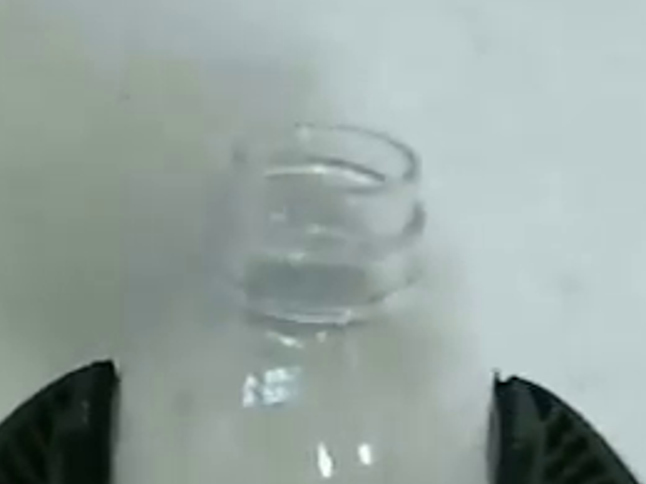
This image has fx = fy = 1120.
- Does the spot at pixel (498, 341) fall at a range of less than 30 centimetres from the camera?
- Yes
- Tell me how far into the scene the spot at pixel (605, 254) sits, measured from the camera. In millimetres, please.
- 132 millimetres
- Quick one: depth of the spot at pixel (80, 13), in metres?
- 0.124 metres
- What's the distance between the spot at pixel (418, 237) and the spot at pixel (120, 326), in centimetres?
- 3.9 centimetres
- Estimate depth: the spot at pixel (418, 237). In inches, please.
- 5.2 inches
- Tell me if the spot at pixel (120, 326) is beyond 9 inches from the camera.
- No
